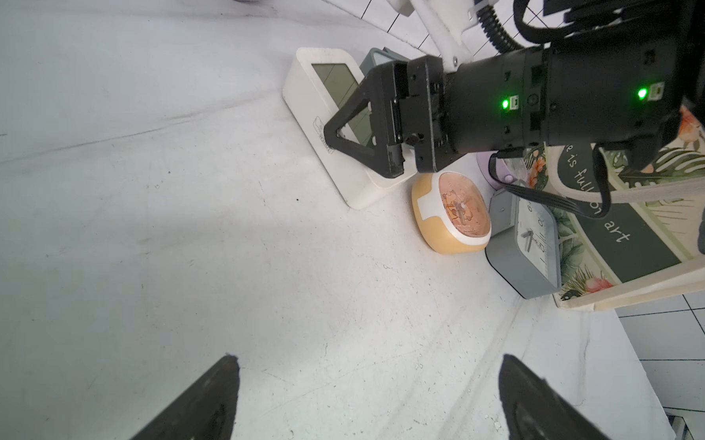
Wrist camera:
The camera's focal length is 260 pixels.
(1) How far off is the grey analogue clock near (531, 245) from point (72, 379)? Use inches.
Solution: About 16.5 in
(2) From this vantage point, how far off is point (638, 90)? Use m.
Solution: About 0.116 m
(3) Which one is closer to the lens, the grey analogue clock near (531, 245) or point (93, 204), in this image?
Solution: Point (93, 204)
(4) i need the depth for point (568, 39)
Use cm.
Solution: About 13.0 cm
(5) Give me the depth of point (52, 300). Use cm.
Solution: About 13.6 cm
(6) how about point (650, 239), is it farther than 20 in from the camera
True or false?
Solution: False
